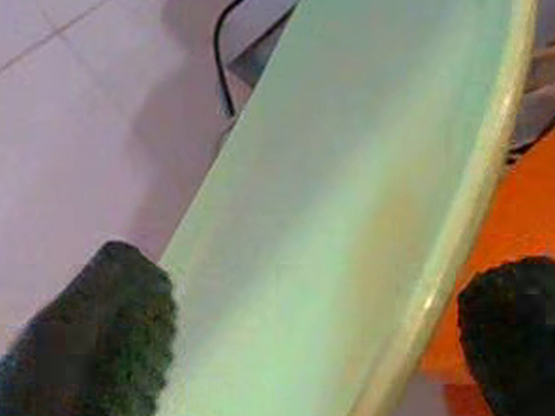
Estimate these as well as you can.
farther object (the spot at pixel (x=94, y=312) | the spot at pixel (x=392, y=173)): The spot at pixel (x=392, y=173).
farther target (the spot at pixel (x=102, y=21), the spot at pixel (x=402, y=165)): The spot at pixel (x=102, y=21).
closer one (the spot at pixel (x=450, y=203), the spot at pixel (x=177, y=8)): The spot at pixel (x=450, y=203).
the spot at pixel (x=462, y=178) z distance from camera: 9cm.
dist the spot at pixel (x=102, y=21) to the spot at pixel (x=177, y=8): 8cm.
